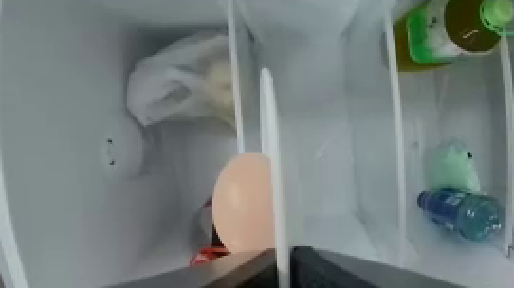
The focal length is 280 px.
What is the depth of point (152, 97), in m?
0.426
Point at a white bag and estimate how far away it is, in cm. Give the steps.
Position in the image: (184, 80)
Endpoints: (180, 42), (180, 118)
Size in the image = 118 − 42 = 76 px
Physical size ≈ 12.6 cm
Depth = focal length × physical size / size in the image = 280 × 12.6 / 76 = 46.4 cm
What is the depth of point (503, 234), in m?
0.344
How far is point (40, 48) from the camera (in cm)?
26.0
